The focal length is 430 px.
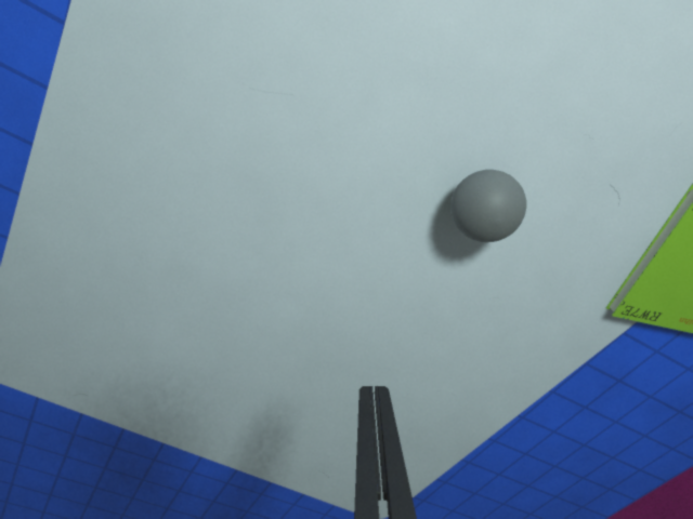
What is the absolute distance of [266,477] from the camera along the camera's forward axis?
427 mm

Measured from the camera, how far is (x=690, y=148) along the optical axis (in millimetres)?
255

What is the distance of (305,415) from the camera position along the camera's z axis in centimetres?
37.9

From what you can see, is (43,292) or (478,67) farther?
(43,292)

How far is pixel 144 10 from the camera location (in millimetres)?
220

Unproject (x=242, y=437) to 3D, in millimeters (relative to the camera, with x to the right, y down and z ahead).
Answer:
(-97, 165, 395)

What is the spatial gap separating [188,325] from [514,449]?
1.038 feet

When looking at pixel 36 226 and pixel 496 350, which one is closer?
pixel 36 226

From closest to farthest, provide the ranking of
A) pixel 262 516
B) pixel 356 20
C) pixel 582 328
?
pixel 356 20 < pixel 582 328 < pixel 262 516

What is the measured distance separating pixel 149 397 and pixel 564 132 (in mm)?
374

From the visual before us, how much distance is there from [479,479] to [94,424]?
1.215 feet

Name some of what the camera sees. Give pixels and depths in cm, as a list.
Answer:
- ball [488,205]: 23.1 cm

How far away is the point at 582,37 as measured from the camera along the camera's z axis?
0.739 ft

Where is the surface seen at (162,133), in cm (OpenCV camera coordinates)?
(-10.8, -7.5, 25.2)

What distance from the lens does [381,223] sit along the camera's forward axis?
28.2cm

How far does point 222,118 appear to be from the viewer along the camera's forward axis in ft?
0.812

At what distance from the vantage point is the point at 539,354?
13.39 inches

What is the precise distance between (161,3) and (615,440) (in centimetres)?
48.8
